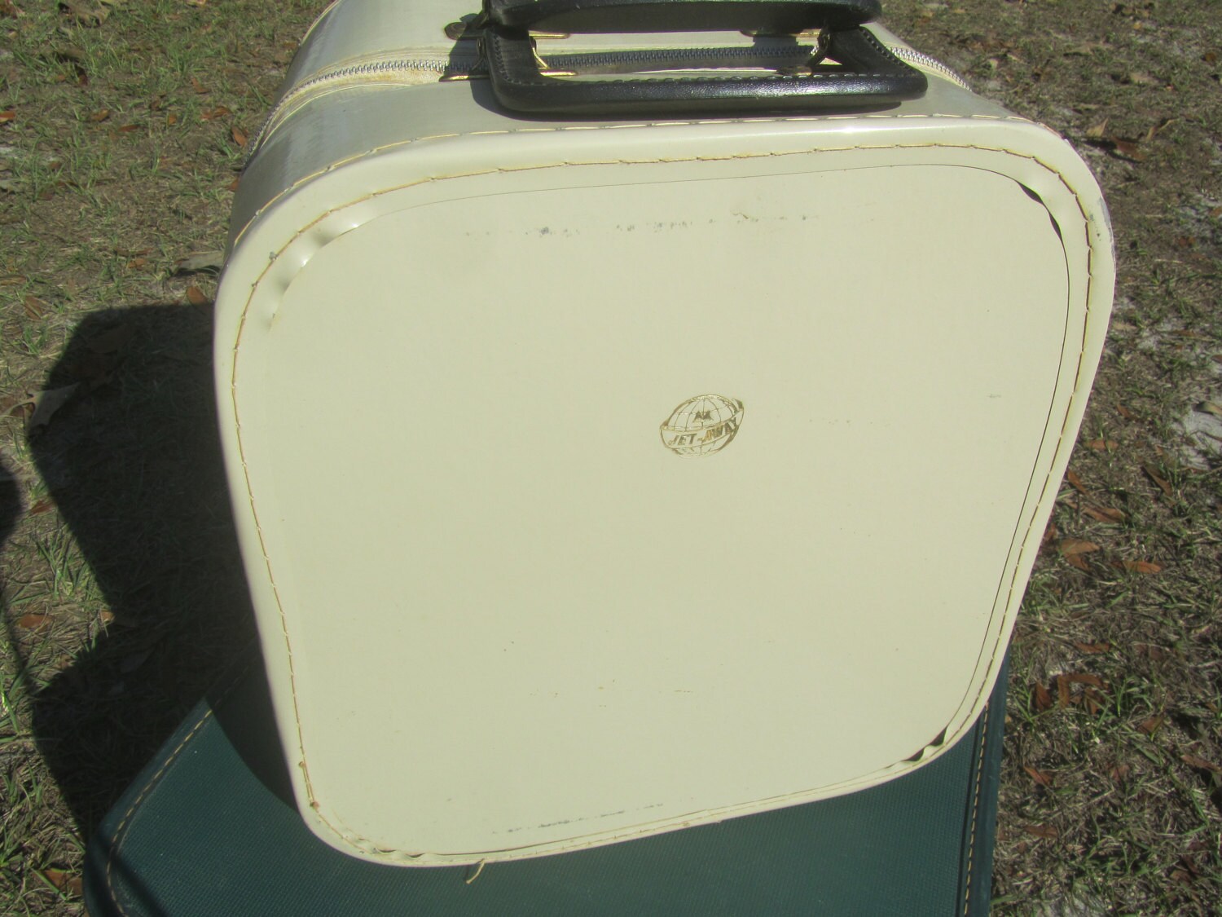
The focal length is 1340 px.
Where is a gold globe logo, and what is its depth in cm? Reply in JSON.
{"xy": [701, 425], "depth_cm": 51.4}
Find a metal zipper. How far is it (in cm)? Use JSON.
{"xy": [556, 60], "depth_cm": 51.5}
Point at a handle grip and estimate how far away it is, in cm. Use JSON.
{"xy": [701, 92], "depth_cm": 46.3}
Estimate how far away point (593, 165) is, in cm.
45.7
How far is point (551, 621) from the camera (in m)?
0.551
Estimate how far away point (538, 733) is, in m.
0.580
